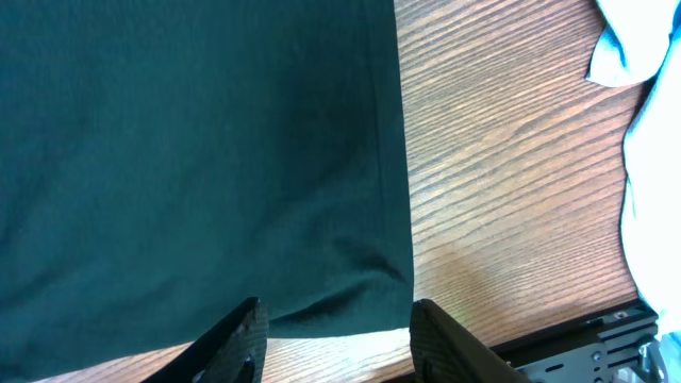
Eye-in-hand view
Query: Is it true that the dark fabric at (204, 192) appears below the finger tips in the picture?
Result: No.
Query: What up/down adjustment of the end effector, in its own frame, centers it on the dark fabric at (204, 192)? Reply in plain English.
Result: The gripper's vertical error to the dark fabric at (204, 192), expressed in its own frame, is 0.9 in down.
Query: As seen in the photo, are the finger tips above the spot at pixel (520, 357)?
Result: Yes.
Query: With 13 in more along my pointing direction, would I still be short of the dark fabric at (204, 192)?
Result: no
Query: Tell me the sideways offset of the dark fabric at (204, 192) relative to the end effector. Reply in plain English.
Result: The lateral shift required before the jaws line up with the dark fabric at (204, 192) is 3.4 in left.
